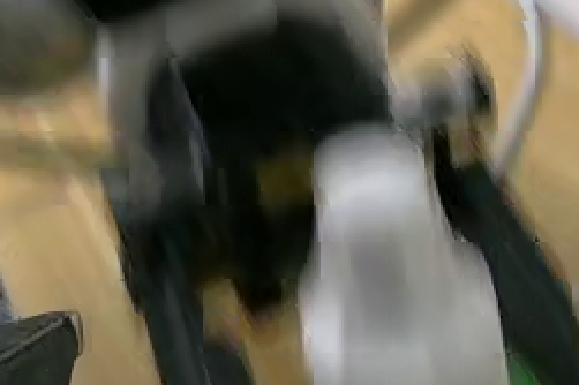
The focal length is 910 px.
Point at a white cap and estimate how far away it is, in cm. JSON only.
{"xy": [402, 335], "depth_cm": 11.4}
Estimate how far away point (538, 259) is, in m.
0.162
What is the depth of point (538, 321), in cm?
15.6
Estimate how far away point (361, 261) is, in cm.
10.8
